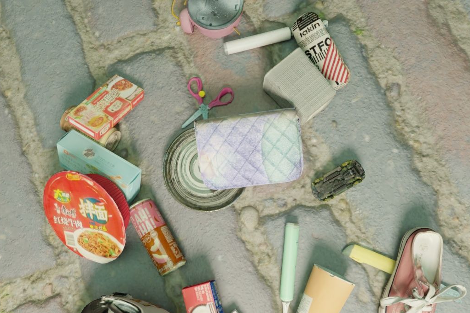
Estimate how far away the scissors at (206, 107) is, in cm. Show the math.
Opposite edges: (181, 127), (231, 88)
Actual size across the line of sight ≈ 13.2 cm
Apparent size = √((231 − 181)² + (127 − 88)²) = 63 px
Focal length ≈ 420 px
Distance from the camera = focal length × actual size ÷ apparent size = 420 × 13.2 ÷ 63 = 88.0 cm
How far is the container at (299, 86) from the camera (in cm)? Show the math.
Opposite edges: (278, 63), (318, 112)
Actual size across the line of sight ≈ 12.5 cm
Apparent size = √((318 − 278)² + (112 − 63)²) = 63 px
Distance from the camera = focal length × actual size ÷ apparent size = 420 × 12.5 ÷ 63 = 83.3 cm
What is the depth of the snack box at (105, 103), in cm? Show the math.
Opposite edges: (79, 130), (132, 82)
Actual size across the line of sight ≈ 14.5 cm
Apparent size = √((132 − 79)² + (130 − 82)²) = 72 px
Distance from the camera = focal length × actual size ÷ apparent size = 420 × 14.5 ÷ 72 = 84.6 cm
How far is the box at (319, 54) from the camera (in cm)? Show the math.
Opposite edges: (302, 14), (341, 88)
Actual size across the line of sight ≈ 16.7 cm
Apparent size = √((341 − 302)² + (88 − 14)²) = 84 px
Distance from the camera = focal length × actual size ÷ apparent size = 420 × 16.7 ÷ 84 = 83.5 cm
